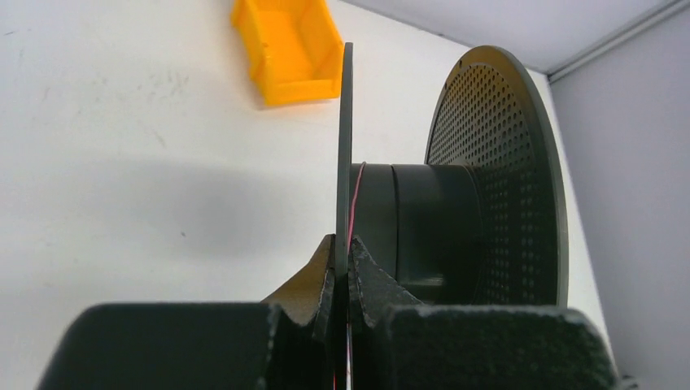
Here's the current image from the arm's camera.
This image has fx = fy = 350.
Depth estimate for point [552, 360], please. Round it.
0.03 m.
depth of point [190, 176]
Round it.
0.43 m.
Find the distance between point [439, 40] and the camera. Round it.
0.71 m.
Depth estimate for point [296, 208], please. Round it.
0.48 m.
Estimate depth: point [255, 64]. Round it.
0.46 m.
